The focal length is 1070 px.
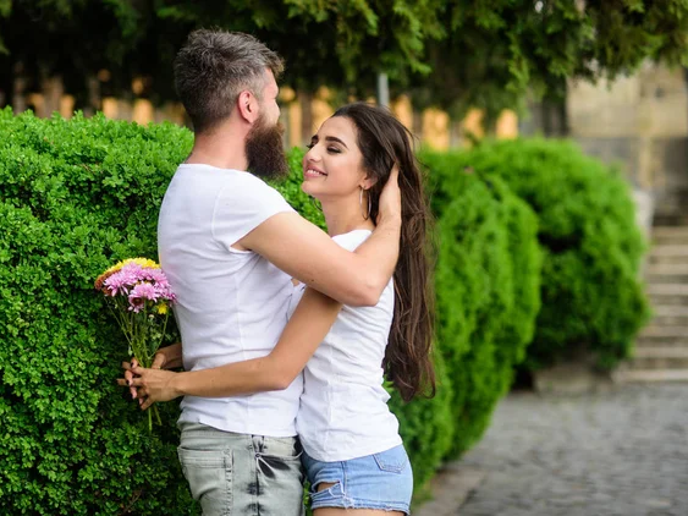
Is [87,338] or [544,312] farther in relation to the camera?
[544,312]

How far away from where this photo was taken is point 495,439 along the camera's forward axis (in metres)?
8.34

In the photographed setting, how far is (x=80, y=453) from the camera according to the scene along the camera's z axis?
3.29 metres

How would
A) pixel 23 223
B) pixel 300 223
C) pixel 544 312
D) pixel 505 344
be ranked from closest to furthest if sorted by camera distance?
pixel 300 223 < pixel 23 223 < pixel 505 344 < pixel 544 312

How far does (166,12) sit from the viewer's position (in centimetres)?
532

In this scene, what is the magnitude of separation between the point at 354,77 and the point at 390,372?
3.24 metres

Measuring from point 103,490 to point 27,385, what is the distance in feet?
1.37

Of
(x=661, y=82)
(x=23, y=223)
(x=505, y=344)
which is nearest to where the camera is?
(x=23, y=223)

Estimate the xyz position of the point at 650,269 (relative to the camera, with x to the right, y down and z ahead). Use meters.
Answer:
(3.56, 0.13, 12.35)

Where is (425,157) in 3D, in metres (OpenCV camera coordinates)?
(0.55, -0.68, 7.19)

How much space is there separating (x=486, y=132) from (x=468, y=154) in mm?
308

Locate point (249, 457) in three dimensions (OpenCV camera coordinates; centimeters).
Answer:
(-24, 51, 271)

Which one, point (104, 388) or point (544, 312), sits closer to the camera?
point (104, 388)

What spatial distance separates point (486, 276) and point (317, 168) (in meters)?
3.77

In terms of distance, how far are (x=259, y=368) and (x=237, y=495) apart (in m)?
0.33

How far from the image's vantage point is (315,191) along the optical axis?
2.99 m

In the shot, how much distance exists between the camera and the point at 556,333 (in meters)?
10.1

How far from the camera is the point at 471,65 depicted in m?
7.06

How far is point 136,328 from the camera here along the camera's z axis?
3075 millimetres

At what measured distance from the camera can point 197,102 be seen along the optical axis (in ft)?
9.35

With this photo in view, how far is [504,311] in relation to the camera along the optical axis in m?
6.99

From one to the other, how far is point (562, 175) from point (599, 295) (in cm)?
119

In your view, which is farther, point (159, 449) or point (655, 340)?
point (655, 340)
